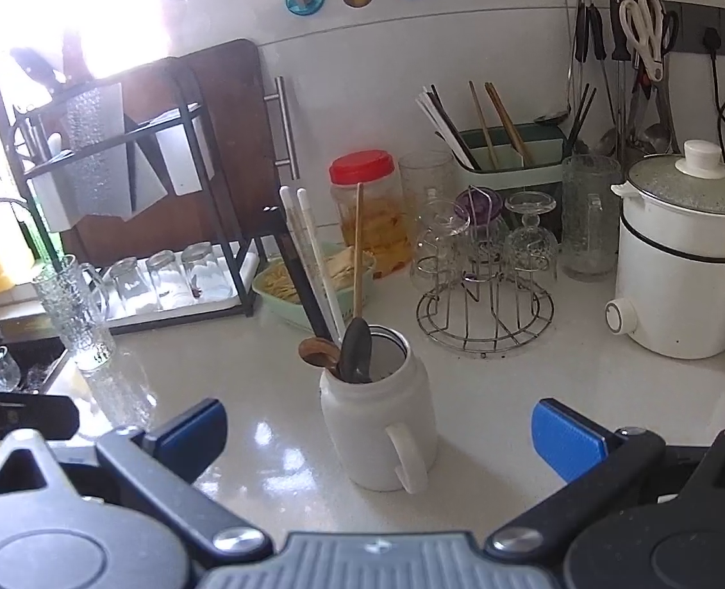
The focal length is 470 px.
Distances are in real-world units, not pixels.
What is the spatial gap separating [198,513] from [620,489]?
68mm

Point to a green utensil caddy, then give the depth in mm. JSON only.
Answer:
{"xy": [508, 149], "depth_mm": 630}

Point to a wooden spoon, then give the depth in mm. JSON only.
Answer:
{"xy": [318, 353], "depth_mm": 341}

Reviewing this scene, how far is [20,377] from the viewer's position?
70.3cm

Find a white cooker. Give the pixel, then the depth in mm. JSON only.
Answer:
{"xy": [690, 252], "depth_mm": 366}

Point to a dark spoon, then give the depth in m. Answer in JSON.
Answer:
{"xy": [355, 350], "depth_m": 0.335}

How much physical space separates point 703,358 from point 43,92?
90.9 centimetres

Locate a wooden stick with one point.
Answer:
(357, 242)

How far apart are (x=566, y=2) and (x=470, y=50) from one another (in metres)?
0.175

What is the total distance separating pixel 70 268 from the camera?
0.588m

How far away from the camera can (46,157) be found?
0.550 meters

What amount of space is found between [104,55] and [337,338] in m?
0.512

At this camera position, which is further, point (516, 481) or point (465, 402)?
point (465, 402)

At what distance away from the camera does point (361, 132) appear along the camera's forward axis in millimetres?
692

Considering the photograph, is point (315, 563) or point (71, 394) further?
point (71, 394)

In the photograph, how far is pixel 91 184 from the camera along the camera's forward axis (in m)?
0.573

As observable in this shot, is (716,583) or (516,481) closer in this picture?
(716,583)

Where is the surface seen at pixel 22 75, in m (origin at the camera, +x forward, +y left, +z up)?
(0.468, 0.464, 0.293)

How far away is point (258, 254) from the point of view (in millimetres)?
789

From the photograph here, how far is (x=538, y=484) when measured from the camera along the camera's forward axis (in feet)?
1.187

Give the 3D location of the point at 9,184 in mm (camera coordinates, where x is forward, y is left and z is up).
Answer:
(830, 797, 243)

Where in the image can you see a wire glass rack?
(485, 290)

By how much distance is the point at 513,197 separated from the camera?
537 millimetres
